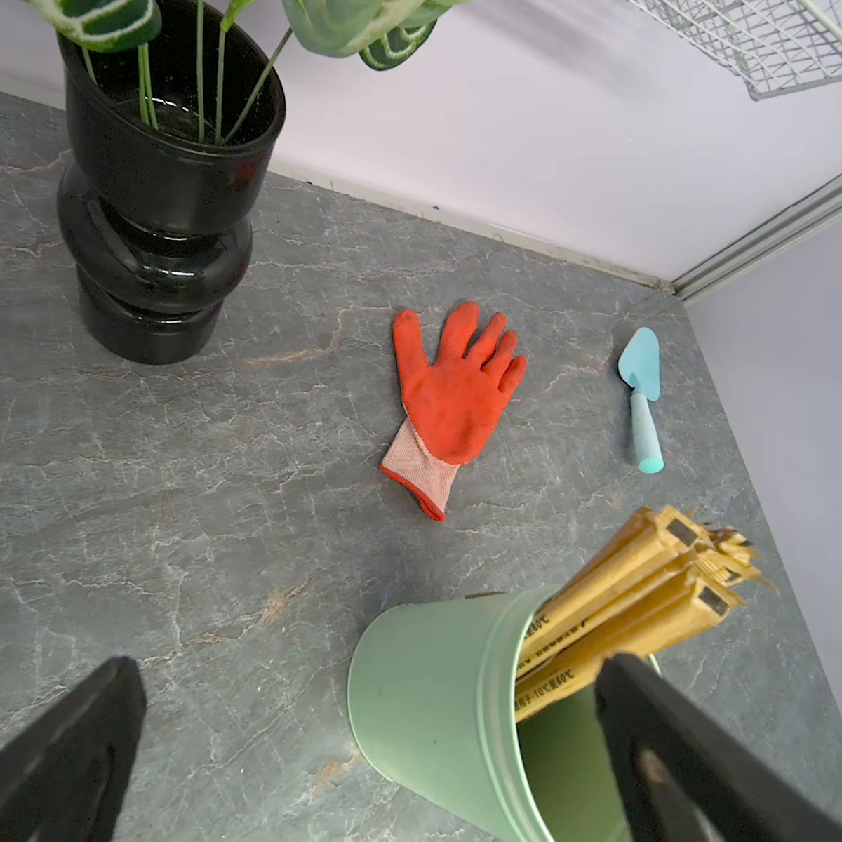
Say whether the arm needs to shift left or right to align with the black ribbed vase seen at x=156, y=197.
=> left
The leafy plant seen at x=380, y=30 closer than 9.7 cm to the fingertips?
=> no
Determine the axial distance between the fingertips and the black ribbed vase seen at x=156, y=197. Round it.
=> roughly 17 cm
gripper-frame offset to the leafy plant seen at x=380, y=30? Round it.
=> right by 1 cm; up by 13 cm; forward by 15 cm
